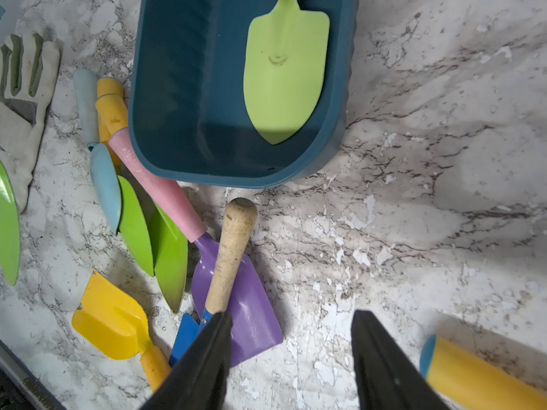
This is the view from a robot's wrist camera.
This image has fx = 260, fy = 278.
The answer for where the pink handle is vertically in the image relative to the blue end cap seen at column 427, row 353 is up.
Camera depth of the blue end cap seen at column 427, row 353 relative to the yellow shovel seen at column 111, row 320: closer.
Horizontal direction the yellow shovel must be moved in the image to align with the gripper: right.
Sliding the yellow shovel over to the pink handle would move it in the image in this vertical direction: up.
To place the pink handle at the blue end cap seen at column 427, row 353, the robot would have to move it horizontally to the right in the image.
